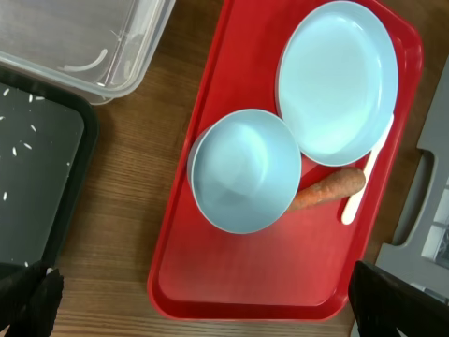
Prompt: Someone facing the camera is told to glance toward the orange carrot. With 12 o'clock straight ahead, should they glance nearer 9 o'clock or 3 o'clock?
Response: 9 o'clock.

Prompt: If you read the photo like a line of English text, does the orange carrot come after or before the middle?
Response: After.

